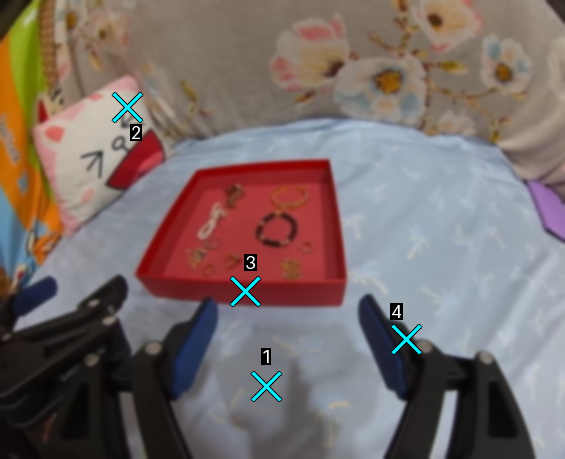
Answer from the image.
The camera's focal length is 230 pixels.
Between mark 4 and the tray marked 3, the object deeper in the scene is the tray marked 3.
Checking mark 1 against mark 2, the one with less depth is mark 1.
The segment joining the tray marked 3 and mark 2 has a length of 0.58 m.
